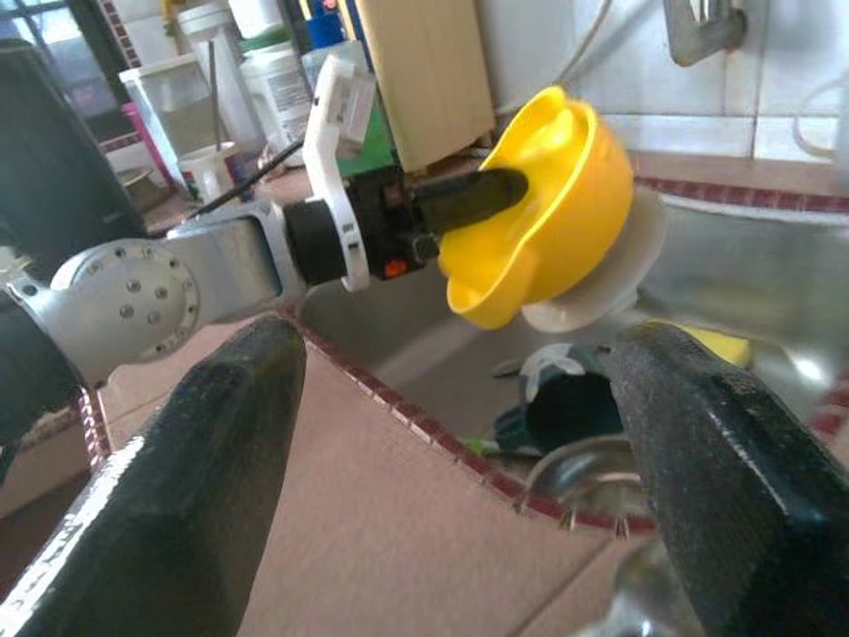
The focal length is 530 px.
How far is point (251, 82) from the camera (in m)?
0.820
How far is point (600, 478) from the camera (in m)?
0.396
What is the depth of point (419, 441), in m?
0.277
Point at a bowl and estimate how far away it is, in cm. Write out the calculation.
Pixel: (552, 212)
Opposite edges: (476, 324), (598, 119)
Size in the image = sqrt((598 - 476)^2 + (324 - 119)^2) = 239 px
Actual size: about 10.5 cm
Depth = focal length * actual size / size in the image = 530 * 10.5 / 239 = 23.3 cm
